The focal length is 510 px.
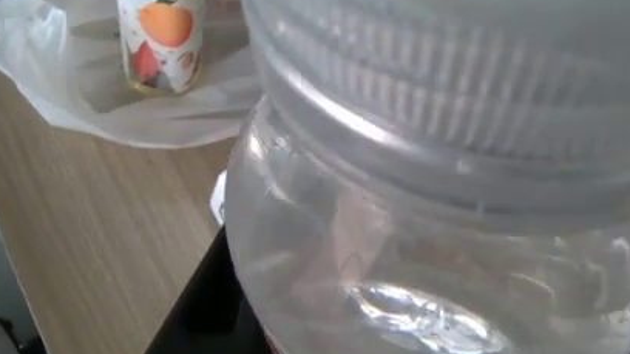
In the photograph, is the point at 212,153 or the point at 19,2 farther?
the point at 212,153

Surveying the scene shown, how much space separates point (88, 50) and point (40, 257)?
0.197m

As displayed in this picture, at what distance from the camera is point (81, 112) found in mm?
401

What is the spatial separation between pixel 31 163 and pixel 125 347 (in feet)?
0.568

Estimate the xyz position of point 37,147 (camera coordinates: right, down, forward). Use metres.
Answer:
(-0.227, -0.023, 0.439)

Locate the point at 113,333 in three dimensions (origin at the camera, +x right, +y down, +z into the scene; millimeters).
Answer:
(-147, 115, 378)

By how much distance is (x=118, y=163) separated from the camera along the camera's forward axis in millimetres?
450

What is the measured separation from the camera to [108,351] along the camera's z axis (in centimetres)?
37.1

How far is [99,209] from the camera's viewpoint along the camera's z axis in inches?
16.70

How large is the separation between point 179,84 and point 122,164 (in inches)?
3.53

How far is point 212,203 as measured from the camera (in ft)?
1.428

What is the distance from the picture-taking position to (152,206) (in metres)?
0.437

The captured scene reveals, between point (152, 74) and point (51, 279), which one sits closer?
point (51, 279)

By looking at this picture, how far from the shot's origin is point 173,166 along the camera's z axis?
46.1 cm

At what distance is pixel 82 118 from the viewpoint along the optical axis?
0.395 metres

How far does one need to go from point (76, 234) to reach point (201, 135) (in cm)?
12.4
